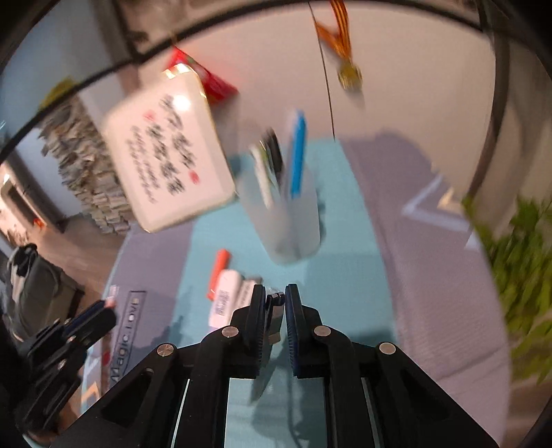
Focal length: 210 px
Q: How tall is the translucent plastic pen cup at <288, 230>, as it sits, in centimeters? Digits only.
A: 9.5
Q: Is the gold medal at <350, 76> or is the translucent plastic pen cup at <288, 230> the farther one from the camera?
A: gold medal
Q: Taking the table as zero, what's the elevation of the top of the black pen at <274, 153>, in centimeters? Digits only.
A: 11.8
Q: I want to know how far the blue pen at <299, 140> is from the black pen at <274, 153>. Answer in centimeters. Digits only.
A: 3.2
